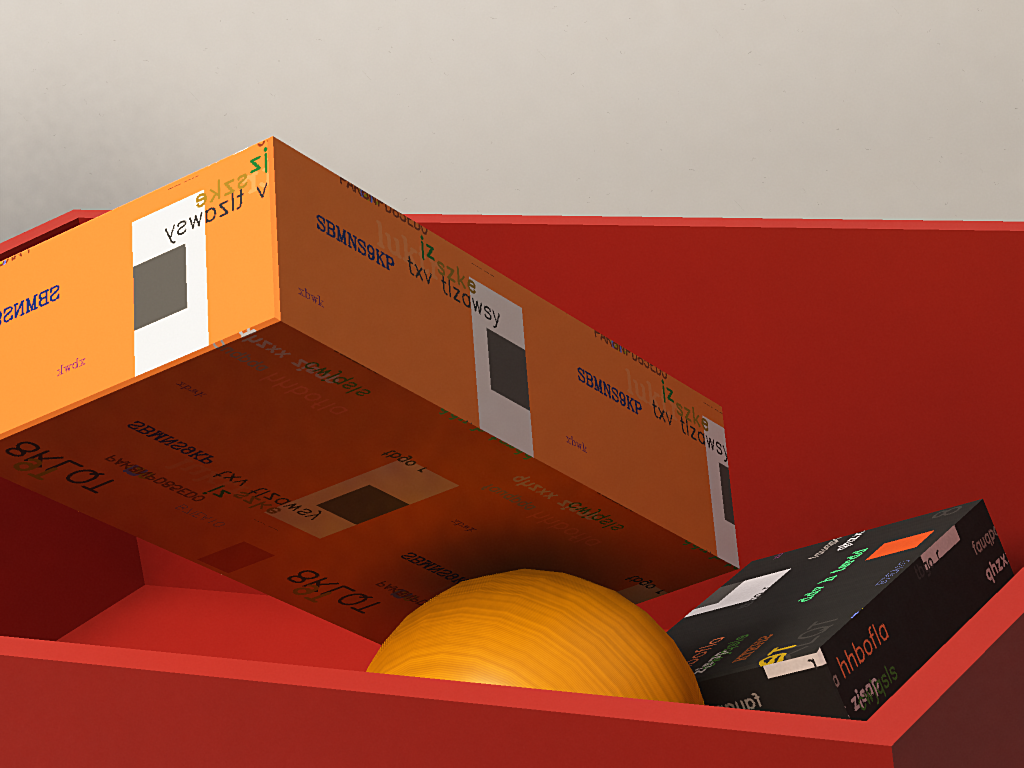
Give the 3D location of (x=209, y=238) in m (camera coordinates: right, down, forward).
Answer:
(-0.061, -0.029, 0.660)

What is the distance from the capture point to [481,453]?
70.0 centimetres

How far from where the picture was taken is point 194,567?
0.996 meters

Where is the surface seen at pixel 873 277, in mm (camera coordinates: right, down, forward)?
(93, -27, 846)

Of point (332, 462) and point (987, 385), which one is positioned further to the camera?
point (987, 385)

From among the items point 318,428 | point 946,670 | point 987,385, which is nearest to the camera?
point 946,670

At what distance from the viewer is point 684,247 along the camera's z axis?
87.2 centimetres

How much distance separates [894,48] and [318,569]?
731 mm

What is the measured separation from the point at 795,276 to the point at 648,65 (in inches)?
23.07

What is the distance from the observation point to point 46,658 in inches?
24.74

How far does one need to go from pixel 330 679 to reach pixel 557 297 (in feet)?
1.024

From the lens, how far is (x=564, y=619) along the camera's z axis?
72.0 centimetres

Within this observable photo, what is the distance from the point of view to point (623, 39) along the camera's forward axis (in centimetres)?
143.0

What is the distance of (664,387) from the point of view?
76.2 centimetres

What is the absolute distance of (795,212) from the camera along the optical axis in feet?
4.751

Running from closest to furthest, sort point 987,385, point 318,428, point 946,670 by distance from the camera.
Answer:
point 946,670
point 318,428
point 987,385

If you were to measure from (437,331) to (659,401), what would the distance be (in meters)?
0.087

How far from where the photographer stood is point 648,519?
736mm

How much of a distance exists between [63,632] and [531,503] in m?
0.290

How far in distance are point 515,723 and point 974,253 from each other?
29.4 cm

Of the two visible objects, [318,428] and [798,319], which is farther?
[798,319]

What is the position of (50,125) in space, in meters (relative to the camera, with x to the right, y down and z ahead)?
(-0.205, -0.115, 1.460)

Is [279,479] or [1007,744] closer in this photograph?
[1007,744]
